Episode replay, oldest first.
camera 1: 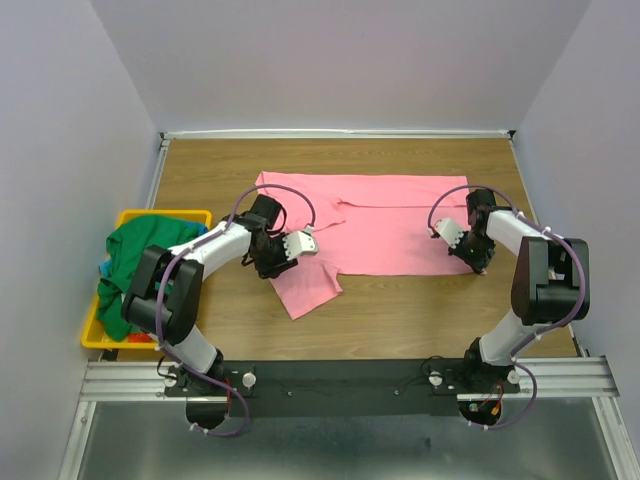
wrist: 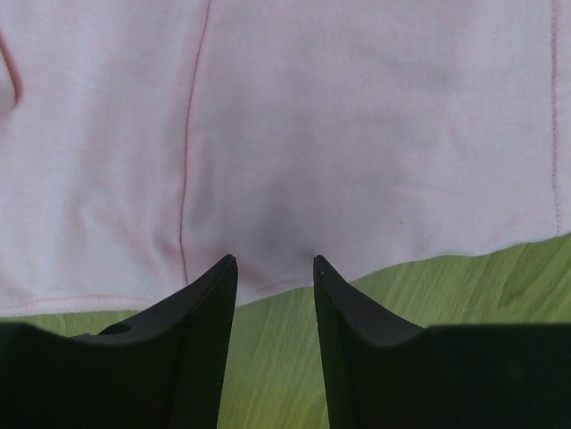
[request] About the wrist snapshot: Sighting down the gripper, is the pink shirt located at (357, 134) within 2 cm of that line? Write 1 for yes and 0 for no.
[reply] 0
